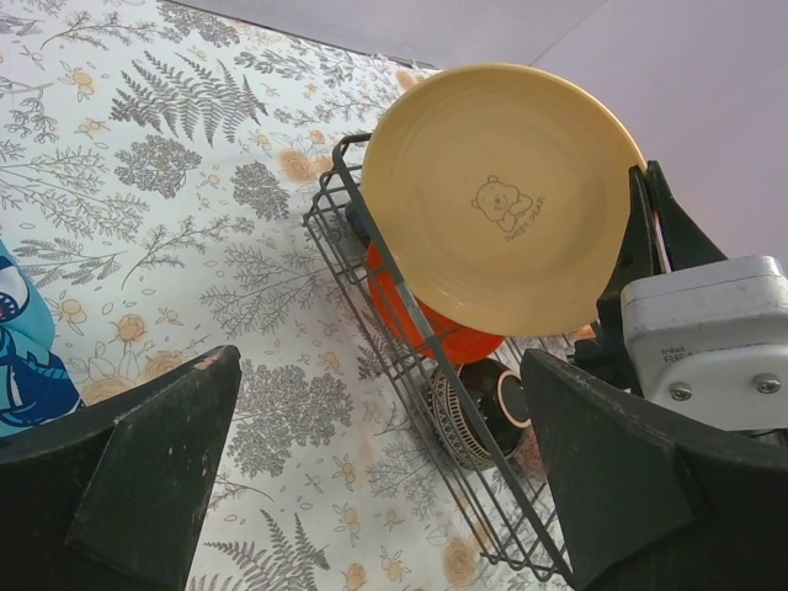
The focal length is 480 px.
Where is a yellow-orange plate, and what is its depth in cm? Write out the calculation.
Position in the image: (496, 181)
Edge pixels: (453, 319), (536, 70)
Size in pixels = √((536 − 453)² + (319 − 70)²) = 262 px
Real size ≈ 18.1 cm
Depth = focal length × real size ÷ size in pixels = 480 × 18.1 ÷ 262 = 33.2 cm
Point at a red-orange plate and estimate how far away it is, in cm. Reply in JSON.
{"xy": [466, 345], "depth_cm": 43.8}
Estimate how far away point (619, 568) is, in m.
0.09
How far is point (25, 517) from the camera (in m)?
0.06
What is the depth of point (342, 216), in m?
0.51
